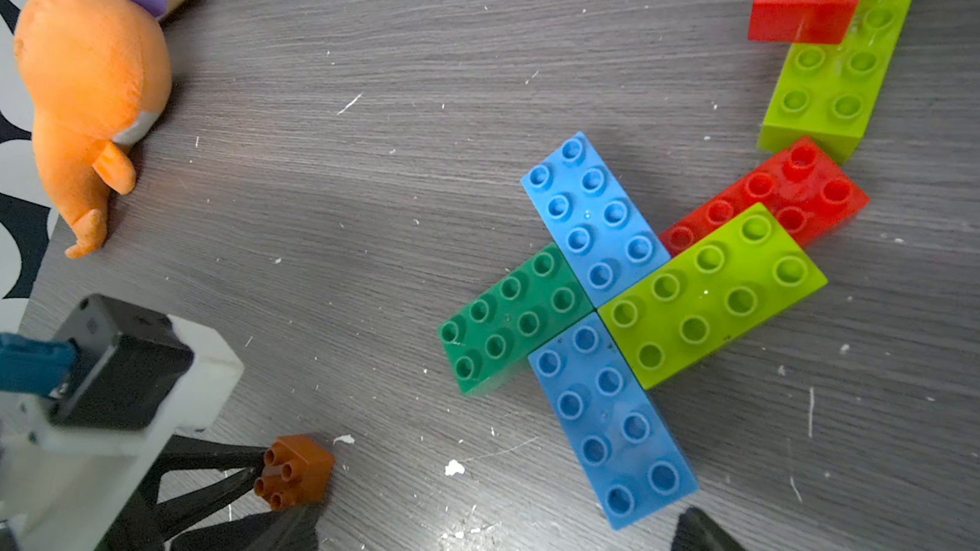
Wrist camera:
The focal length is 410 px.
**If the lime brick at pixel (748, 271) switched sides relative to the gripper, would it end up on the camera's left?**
yes

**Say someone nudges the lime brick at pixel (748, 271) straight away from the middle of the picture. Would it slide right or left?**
right

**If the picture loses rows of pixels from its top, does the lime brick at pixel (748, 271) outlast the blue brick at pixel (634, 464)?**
no

